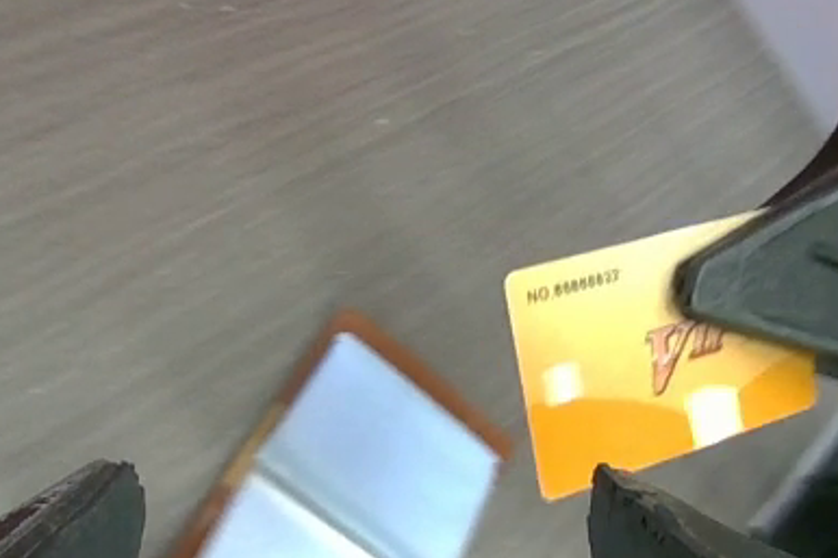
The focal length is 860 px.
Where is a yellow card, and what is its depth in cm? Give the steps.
Location: (632, 385)
Endpoints: (628, 243), (684, 453)
Size in the image = √((684 - 628)² + (453 - 243)²) = 217 px
Actual size ≈ 5.2 cm
Depth = focal length × actual size / size in the image = 860 × 5.2 / 217 = 20.6 cm
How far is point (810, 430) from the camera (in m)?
0.518
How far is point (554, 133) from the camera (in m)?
0.488
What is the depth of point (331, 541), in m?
0.334
